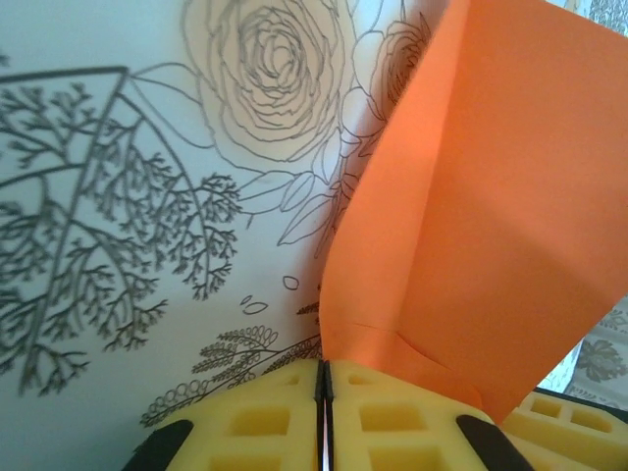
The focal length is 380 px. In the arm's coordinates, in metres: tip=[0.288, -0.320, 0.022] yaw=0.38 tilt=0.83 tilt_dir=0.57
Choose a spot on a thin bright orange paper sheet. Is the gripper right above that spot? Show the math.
Thin bright orange paper sheet: pixel (478, 255)
Going straight down, the gripper lands at: (305, 364)
Error right in the image ≈ 0.040 m
Error up in the image ≈ 0.025 m
Image right, in the arm's axes = (cos(yaw), sin(yaw)) = (cos(0.38), sin(0.38)) = (0.929, 0.371)
Image up, in the arm's axes = (-sin(yaw), cos(yaw)) = (-0.371, 0.929)
Move = error right × image right + error up × image up = 0.040 × (0.929, 0.371) + 0.025 × (-0.371, 0.929) = (0.028, 0.038) m
New position = tip + move = (0.288, -0.320) + (0.028, 0.038) = (0.316, -0.282) m
Length of the move = √(0.028² + 0.038²) = 0.047 m
Lined up (within 0.02 m)? 0.047 ≥ 0.02, so no
